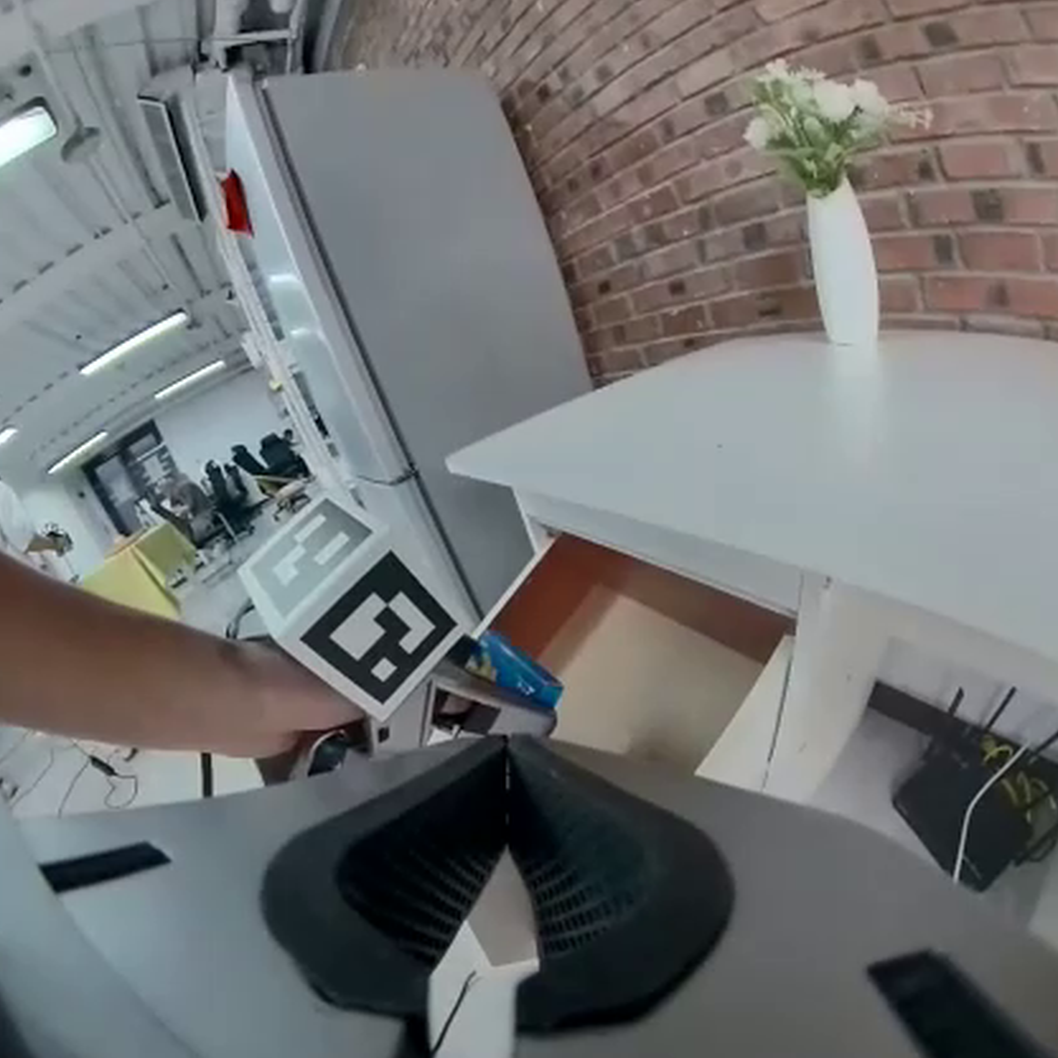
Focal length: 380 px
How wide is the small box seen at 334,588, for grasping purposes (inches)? Approximately 2.5 inches.
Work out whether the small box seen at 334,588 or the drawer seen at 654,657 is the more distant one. The drawer.
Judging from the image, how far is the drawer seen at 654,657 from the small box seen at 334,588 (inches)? Approximately 13.5 inches.
